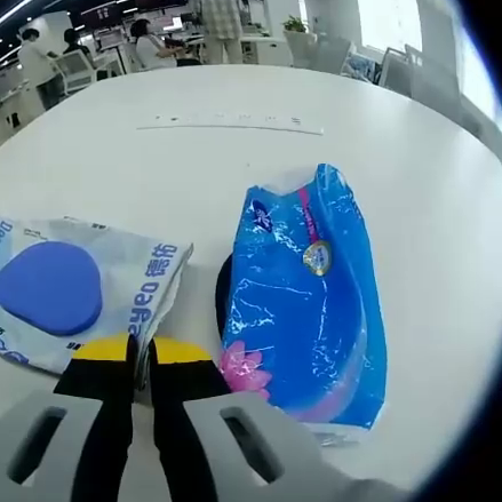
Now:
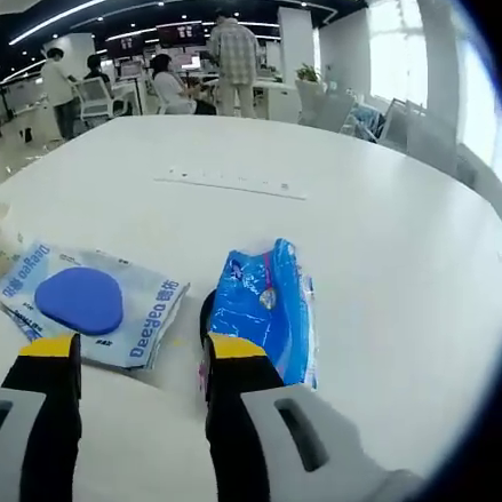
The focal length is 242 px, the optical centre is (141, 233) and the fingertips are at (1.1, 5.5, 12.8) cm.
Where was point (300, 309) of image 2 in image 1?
[371, 271]
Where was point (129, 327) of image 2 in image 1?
[110, 321]
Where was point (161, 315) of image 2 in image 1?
[153, 298]
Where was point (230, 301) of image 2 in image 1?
[258, 266]
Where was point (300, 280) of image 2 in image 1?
[363, 226]
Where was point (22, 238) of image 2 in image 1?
out of view
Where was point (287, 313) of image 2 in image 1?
[354, 279]
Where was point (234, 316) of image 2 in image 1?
[267, 290]
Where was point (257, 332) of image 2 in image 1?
[306, 314]
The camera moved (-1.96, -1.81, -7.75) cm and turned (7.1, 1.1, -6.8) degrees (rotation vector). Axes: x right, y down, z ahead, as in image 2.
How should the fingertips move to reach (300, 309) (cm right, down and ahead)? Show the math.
In image 1: (371, 271)
Lens distortion: too large to triangulate
Estimated depth ≈ 14.7 cm
Right of the camera ≈ 12.0 cm
Down from the camera ≈ 5.7 cm
From the fingertips = (right, down, depth) - fingertips = (12.0, 5.7, 14.7) - (1.1, 5.5, 12.8) = (10.9, 0.2, 1.9) cm
Would the fingertips close on that exact spot? no
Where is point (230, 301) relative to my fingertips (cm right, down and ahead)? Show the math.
In image 1: (258, 266)
Lens distortion: large, but it has little effect on this depth
Corrected for the turn = (258, 266) rotated by (-7.1, -1.1, 6.8) degrees = (249, 311)
Shift in x = 249 - 230 = 19 px
Pixels from centre = 249 - 141 = 108 px
Depth = (focal length · move right - pixels from centre · move ahead) / shift = (242 · (-1.96) - 108 · (-7.75)) / 19 = (-474.32 - (-837)) / 19 = 362.68 / 19 = 19.1 cm
Right of the camera ≈ 7.6 cm
Down from the camera ≈ 5.8 cm
From the fingertips = (right, down, depth) - fingertips = (7.6, 5.8, 19.1) - (1.1, 5.5, 12.8) = (6.5, 0.3, 6.3) cm
Would the fingertips close on that exact spot? no
